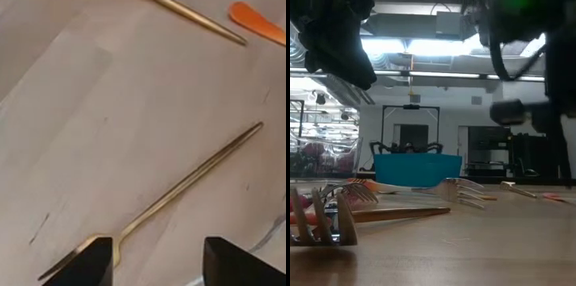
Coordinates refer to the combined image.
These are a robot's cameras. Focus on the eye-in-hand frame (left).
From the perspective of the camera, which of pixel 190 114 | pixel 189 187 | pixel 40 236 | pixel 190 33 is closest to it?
pixel 40 236

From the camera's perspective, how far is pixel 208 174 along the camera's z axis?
0.28 m

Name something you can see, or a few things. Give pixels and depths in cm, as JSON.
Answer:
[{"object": "gold utensil", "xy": [186, 185], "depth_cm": 27.7}]

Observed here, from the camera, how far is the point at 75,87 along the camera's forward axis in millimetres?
305

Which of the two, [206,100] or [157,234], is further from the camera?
[206,100]

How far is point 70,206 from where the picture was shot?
26.2cm

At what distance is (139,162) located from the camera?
28.3 centimetres

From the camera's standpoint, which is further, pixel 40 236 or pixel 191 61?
pixel 191 61

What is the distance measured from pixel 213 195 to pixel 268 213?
0.04m

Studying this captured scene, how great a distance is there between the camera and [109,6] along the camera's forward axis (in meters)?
0.35

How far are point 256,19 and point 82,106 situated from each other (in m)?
0.16

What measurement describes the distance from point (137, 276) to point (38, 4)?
0.728 feet

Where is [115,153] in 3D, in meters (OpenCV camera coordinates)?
(-0.019, 0.007, 0.284)

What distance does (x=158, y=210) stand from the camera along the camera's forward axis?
0.876 feet

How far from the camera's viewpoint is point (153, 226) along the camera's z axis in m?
0.26

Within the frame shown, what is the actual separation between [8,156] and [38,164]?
21 mm

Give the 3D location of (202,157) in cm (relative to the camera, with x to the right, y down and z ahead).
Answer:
(3.9, 1.0, 29.0)

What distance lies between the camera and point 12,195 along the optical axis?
0.26 m
